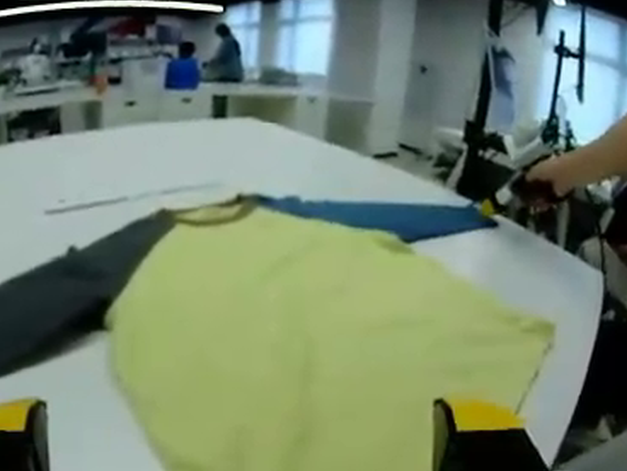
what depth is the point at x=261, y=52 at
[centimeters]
531.5 cm
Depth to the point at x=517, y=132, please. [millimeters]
513 mm
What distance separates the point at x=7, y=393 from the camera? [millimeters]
164 mm
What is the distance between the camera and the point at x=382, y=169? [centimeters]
79.1 cm
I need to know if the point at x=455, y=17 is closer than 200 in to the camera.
yep
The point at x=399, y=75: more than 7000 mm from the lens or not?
nope
